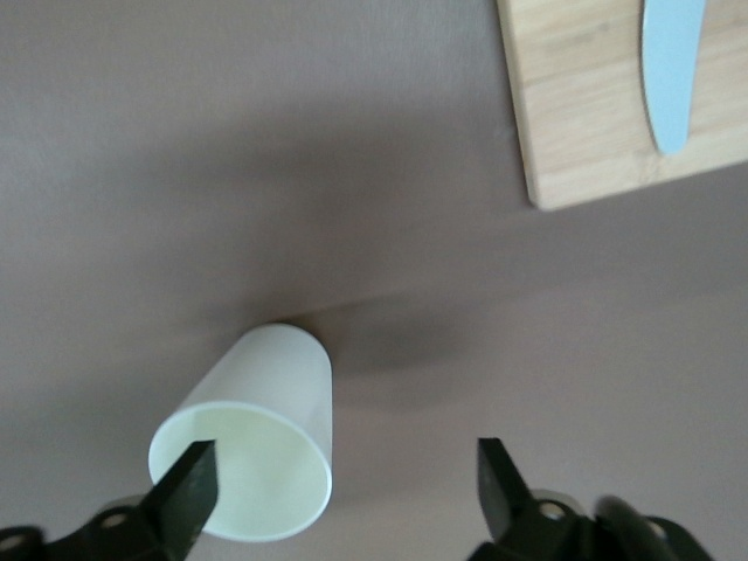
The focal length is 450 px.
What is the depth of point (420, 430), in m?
0.273
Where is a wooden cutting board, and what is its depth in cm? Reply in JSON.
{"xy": [573, 49], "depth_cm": 18.1}
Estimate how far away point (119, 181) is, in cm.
21.7
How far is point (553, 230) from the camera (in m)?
0.222
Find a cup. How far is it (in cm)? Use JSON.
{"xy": [263, 402], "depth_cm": 17.8}
